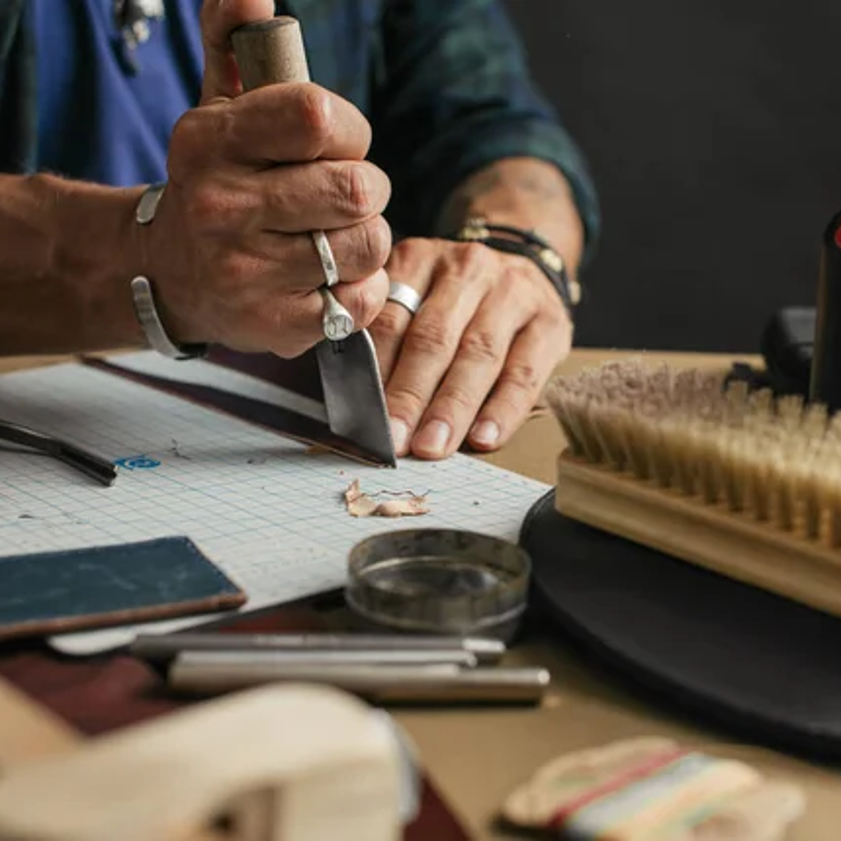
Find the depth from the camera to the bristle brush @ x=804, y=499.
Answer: ~79.4cm.
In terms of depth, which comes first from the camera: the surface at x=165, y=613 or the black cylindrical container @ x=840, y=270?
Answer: The surface at x=165, y=613.
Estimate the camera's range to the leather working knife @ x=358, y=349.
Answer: ~103.2cm.
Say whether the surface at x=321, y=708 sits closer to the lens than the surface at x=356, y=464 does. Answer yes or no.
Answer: Yes.
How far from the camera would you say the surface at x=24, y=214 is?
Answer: ~109.4cm.
